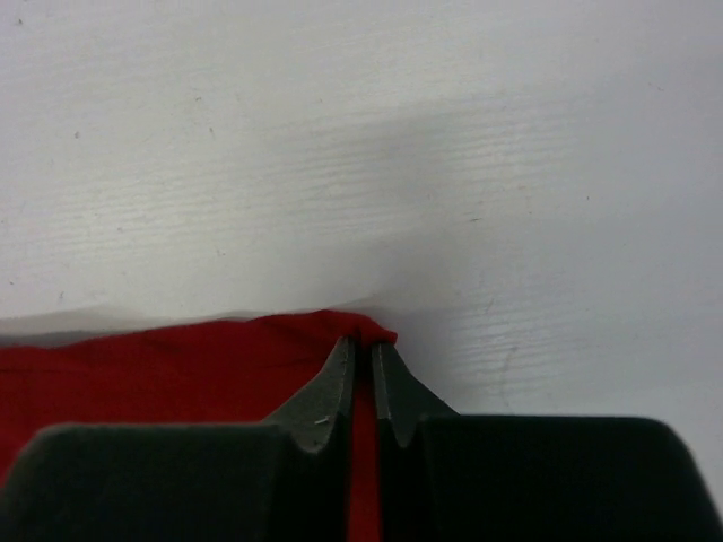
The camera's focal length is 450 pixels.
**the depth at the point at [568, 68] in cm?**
around 13.2 cm

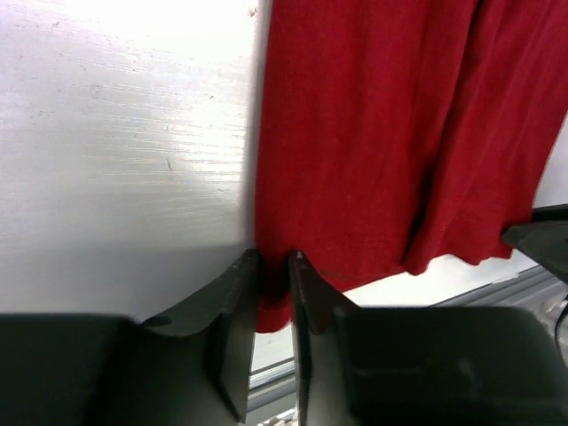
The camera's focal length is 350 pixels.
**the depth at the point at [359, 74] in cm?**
around 13.7 cm

